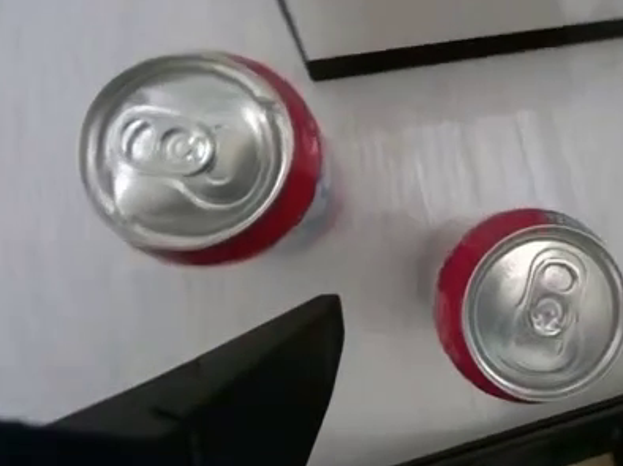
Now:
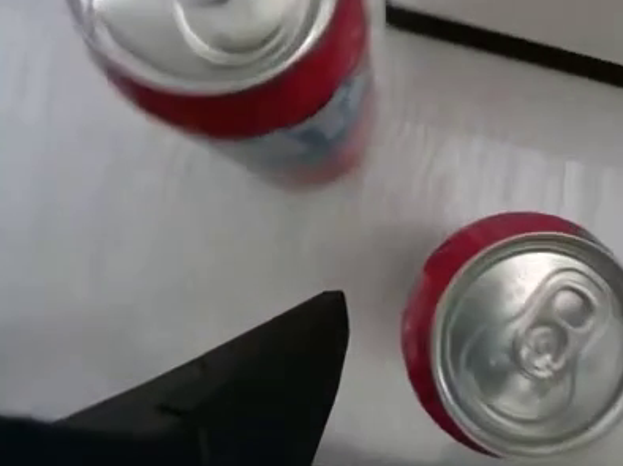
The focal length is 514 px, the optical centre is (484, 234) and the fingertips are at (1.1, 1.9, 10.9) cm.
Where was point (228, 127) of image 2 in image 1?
[252, 250]
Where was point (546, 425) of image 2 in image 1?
[576, 369]
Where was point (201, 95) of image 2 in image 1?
[225, 239]
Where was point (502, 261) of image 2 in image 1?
[497, 262]
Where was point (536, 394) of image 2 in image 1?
[556, 348]
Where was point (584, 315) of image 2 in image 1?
[569, 279]
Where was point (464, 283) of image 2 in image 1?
[477, 291]
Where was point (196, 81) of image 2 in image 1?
[217, 230]
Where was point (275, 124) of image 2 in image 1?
[283, 231]
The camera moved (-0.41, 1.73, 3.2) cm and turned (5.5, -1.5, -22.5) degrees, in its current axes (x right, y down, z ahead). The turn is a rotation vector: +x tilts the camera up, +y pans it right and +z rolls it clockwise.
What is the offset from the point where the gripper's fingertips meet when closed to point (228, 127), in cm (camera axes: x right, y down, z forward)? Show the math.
In image 1: (252, 250)
Lens distortion: small
Corrected for the turn = (252, 250) rotated by (-5.5, 1.5, 22.5) degrees = (270, 211)
Disparity in y = 211 - 127 = 84 px
Pixels from centre = 211 - 234 = -23 px
Depth = (focal length * move down - pixels from centre * move ahead) / disparity = (514 * 1.73 - (-23) * 3.2) / 84 = (889.22 - (-73.6)) / 84 = 962.82 / 84 = 11.5 cm
Right of the camera = (x - centre x) * depth / focal length = (228 - 484) * 11.5 / 514 = -5.7 cm
Down from the camera = (y - centre y) * depth / focal length = (127 - 234) * 11.5 / 514 = -2.4 cm
From the fingertips = (right, down, depth) - fingertips = (-5.7, -2.4, 11.5) - (1.1, 1.9, 10.9) = (-6.8, -4.3, 0.6) cm
Is that point where the fingertips would close? no
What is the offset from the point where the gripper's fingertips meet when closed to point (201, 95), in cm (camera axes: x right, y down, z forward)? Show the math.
In image 1: (225, 239)
Lens distortion: small
Corrected for the turn = (225, 239) rotated by (-5.5, 1.5, 22.5) degrees = (250, 191)
Disparity in y = 191 - 95 = 96 px
Pixels from centre = 191 - 234 = -43 px
Depth = (focal length * move down - pixels from centre * move ahead) / disparity = (514 * 1.73 - (-43) * 3.2) / 96 = (889.22 - (-137.6)) / 96 = 1026.82 / 96 = 10.7 cm
Right of the camera = (x - centre x) * depth / focal length = (201 - 484) * 10.7 / 514 = -5.9 cm
Down from the camera = (y - centre y) * depth / focal length = (95 - 234) * 10.7 / 514 = -2.9 cm
From the fingertips = (right, down, depth) - fingertips = (-5.9, -2.9, 10.7) - (1.1, 1.9, 10.9) = (-7.0, -4.8, -0.2) cm
Is that point where the fingertips would close? no
